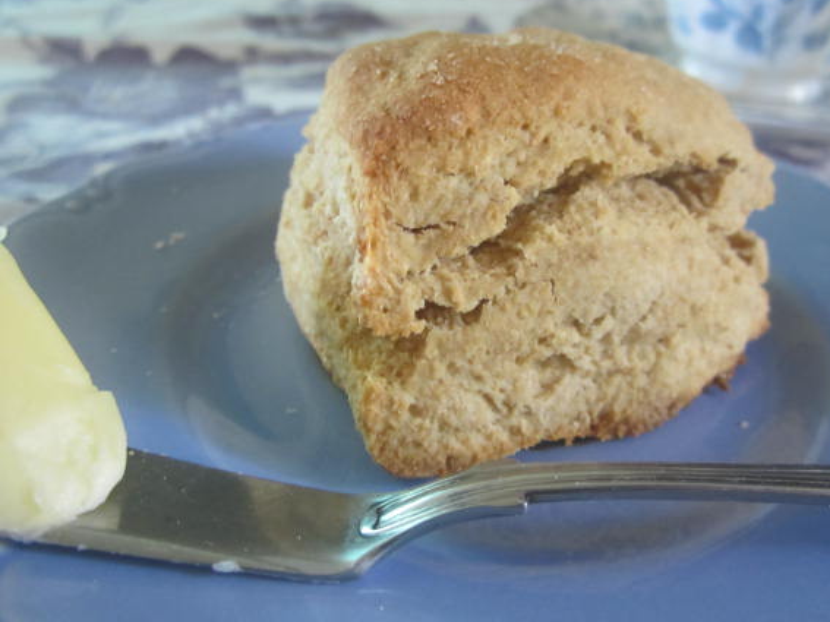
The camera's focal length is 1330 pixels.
How far away from the viewer does the scone at (x=518, y=245) sit?
18.5 cm
What's the depth to point (x=513, y=91)?
18.3 cm
how far between the scone at (x=518, y=245) and point (x=513, y=91)
2.1 cm
